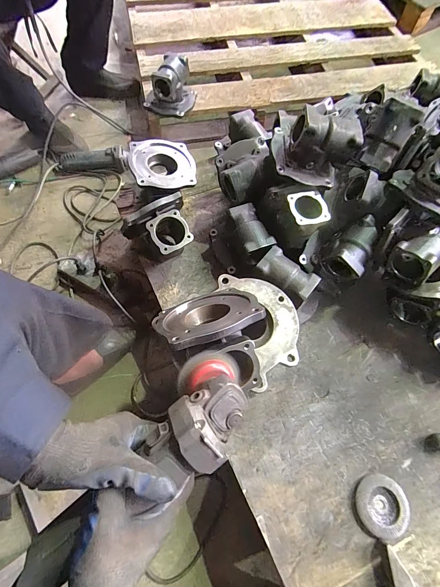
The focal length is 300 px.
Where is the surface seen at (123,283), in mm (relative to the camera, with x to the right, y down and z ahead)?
(-256, -28, 800)

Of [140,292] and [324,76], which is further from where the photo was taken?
[324,76]

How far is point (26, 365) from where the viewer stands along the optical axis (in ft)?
0.956

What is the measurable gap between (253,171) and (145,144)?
281 millimetres

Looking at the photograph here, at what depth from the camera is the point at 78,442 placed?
280mm

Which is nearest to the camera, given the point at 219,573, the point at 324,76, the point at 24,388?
the point at 24,388

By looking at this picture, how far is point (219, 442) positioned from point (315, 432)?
14.39 inches

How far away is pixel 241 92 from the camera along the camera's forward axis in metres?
1.045

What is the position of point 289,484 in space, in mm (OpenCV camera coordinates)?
(130, 354, 559)

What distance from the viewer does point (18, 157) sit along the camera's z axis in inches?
39.50

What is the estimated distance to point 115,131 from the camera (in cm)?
111.9

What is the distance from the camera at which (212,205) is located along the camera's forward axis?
82.1cm

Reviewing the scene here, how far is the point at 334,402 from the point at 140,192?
2.285 feet

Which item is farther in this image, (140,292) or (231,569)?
(140,292)

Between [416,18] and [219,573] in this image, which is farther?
[416,18]

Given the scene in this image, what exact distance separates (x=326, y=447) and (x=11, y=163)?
1.238 metres

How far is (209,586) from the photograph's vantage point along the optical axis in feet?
1.980

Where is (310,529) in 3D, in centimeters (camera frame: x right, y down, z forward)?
(15.9, 41.4, 52.9)

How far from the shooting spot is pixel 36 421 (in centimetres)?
26.7

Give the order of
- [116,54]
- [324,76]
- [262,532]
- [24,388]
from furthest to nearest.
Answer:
[116,54] → [324,76] → [262,532] → [24,388]

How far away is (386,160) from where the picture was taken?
653mm

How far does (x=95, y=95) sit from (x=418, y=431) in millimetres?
1554

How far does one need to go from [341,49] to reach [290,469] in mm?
1506
